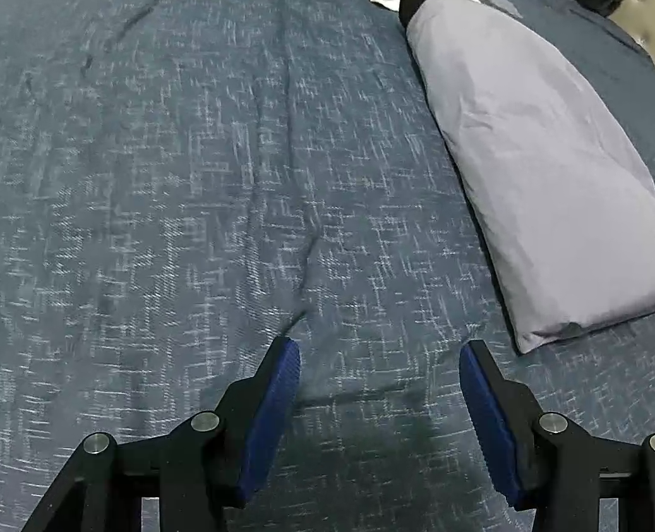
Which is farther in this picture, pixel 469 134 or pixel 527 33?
pixel 527 33

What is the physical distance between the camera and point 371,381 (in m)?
0.192

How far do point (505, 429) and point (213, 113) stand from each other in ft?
0.825

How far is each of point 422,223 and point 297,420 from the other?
14.8 centimetres

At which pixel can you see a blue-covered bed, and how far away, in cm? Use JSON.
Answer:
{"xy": [123, 190], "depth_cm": 20.4}

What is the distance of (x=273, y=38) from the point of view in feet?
1.009

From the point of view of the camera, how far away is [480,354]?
0.103 m

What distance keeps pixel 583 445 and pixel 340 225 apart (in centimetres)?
19.0

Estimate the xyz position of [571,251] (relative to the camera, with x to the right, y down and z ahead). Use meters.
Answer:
(0.161, -0.008, 0.223)

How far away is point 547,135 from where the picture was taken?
26.9 cm

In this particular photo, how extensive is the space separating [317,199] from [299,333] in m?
0.085

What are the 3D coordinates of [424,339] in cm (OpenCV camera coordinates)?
(5.3, 4.2, 21.1)

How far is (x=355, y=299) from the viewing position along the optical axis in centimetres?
21.7

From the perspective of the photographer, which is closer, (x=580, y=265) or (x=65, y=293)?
(x=65, y=293)

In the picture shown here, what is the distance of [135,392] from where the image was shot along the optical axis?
0.161 meters

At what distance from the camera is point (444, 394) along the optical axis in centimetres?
19.4

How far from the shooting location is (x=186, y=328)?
18.4 cm

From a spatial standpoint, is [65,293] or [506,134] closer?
[65,293]
